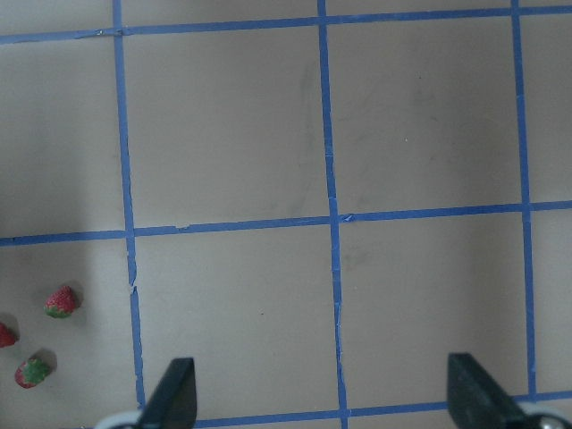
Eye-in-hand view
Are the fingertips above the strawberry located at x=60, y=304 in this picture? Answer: no
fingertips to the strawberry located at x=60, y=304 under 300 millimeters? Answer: no
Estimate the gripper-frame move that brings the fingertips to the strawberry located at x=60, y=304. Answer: 271 millimeters to the left, 73 millimeters down, 296 millimeters forward
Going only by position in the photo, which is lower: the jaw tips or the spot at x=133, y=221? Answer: the jaw tips
